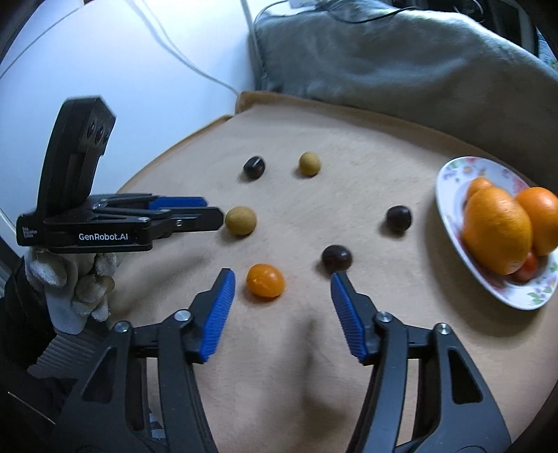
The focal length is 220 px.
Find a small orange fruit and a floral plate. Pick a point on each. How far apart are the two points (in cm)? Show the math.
Small orange fruit: at (265, 280), depth ≈ 14.3 cm
Floral plate: at (453, 216), depth ≈ 14.2 cm
Gap in the image plane ≈ 16.6 cm
Depth gap = 14.3 − 14.2 = 0.1 cm
Straight-line distance = √(gap in the image plane² + depth gap²) = √(16.6² + 0.1²) = 16.6 cm
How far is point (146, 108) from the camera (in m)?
0.29
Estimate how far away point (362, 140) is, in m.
0.26
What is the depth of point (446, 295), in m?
0.12
